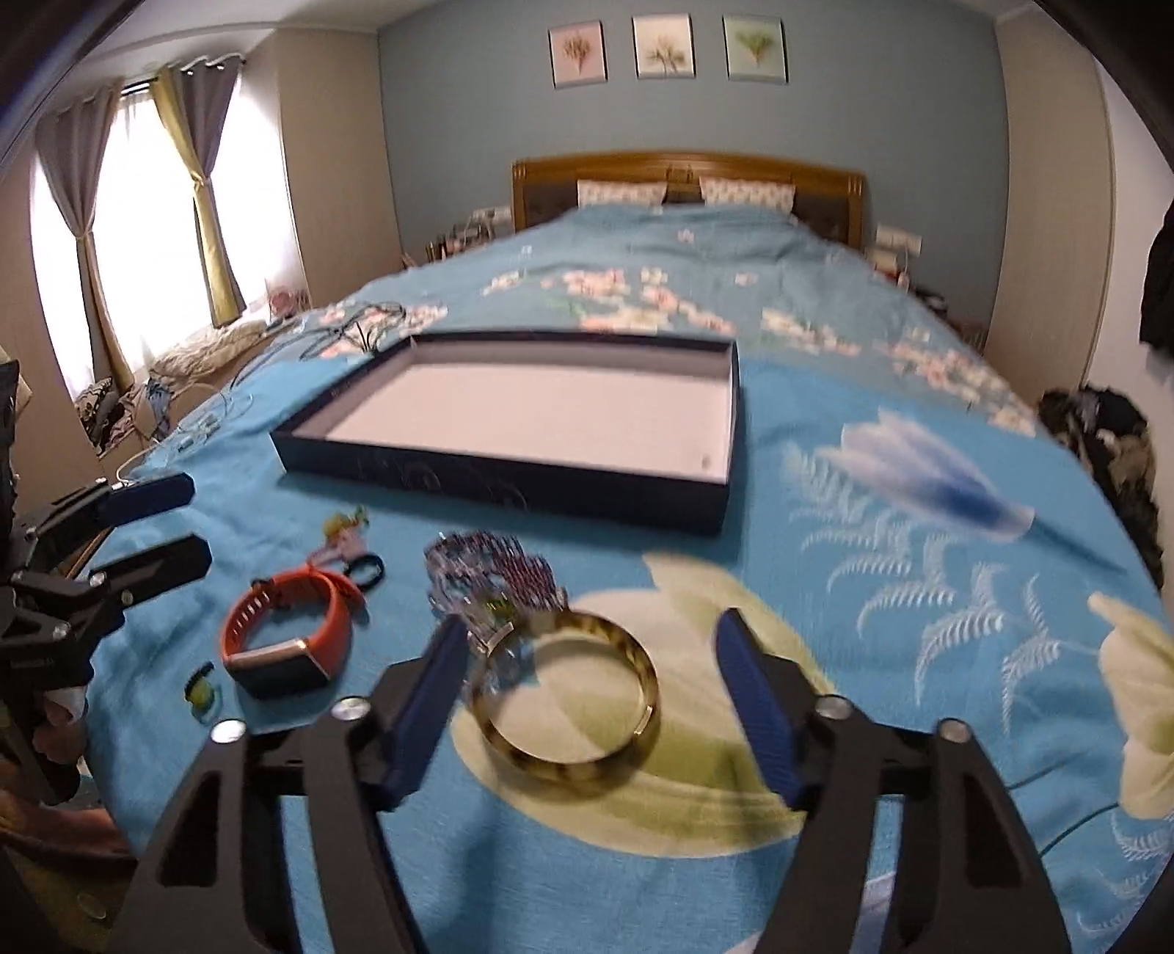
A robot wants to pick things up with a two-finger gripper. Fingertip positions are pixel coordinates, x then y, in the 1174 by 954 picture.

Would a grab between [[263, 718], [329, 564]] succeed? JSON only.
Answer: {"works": true}

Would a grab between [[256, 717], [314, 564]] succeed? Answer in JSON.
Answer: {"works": true}

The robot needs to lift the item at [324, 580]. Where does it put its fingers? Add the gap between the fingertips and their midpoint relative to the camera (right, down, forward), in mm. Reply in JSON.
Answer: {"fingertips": [[226, 695], [356, 567]], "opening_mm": 90, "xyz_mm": [-133, 54, 162]}

